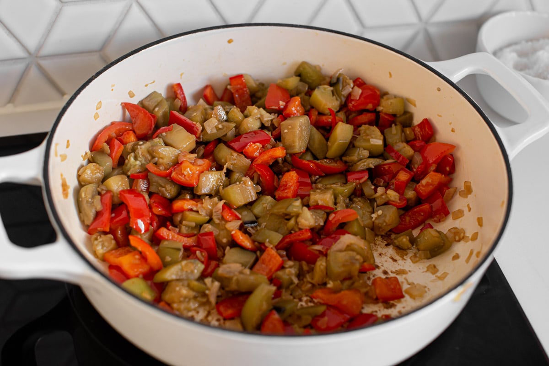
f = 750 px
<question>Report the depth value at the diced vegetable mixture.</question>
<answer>48.9 cm</answer>
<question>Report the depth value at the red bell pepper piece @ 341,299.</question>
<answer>43.8 cm</answer>
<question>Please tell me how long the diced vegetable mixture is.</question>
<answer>24.3 cm</answer>
